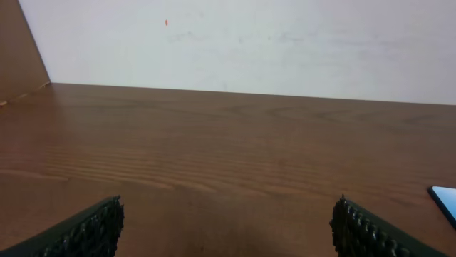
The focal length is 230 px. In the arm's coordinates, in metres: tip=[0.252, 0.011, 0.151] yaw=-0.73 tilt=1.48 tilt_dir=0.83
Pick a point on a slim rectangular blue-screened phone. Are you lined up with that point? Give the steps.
Slim rectangular blue-screened phone: pixel (442, 193)
Where the gripper would land if lowered straight down: below the picture
Error right in the picture ≈ 0.302 m
Error up in the picture ≈ 0.162 m
Picture right, in the arm's axes = (cos(yaw), sin(yaw)) = (cos(-0.73), sin(-0.73)) = (0.745, -0.667)
Picture up, in the arm's axes = (-sin(yaw), cos(yaw)) = (0.667, 0.745)
Move = error right × picture right + error up × picture up = 0.302 × (0.745, -0.667) + 0.162 × (0.667, 0.745) = (0.333, -0.081) m
Target = tip + move = (0.252, 0.011) + (0.333, -0.081) = (0.585, -0.070) m
Length of the move = √(0.333² + (-0.081)²) = 0.343 m
Lined up (within 0.02 m)? 0.343 ≥ 0.02, so no
